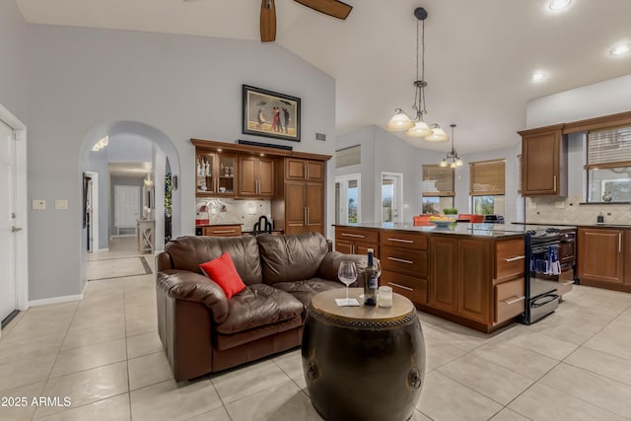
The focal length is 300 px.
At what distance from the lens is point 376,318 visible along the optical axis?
5.06ft

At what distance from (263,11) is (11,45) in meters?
2.72

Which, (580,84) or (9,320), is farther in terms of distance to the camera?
(580,84)

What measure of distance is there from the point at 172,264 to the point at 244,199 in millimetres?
3093

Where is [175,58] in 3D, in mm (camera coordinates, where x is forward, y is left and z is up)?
(4570, 2113, 2300)

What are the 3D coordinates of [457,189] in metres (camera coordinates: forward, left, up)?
(9.14, -4.32, 0.63)

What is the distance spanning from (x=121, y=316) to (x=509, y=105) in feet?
23.4

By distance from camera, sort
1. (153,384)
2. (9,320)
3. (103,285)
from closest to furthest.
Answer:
(153,384), (9,320), (103,285)

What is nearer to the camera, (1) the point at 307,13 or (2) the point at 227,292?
(2) the point at 227,292

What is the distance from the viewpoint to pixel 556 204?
522cm

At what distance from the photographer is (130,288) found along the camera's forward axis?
4488 mm

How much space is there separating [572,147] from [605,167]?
0.56 metres

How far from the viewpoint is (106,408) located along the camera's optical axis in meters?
1.79

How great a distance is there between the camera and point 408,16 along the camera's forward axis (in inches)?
164

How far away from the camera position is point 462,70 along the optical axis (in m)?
5.00

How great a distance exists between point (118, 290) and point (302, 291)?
10.7 ft

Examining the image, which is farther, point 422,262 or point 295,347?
point 422,262

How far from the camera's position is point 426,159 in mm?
9109

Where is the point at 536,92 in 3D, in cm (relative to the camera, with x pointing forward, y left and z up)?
(521, -382, 204)

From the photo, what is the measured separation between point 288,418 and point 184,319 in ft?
2.90

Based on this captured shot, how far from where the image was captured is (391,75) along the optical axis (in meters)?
5.57

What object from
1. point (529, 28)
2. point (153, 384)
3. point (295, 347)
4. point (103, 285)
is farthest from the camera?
point (103, 285)

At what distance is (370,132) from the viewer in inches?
312
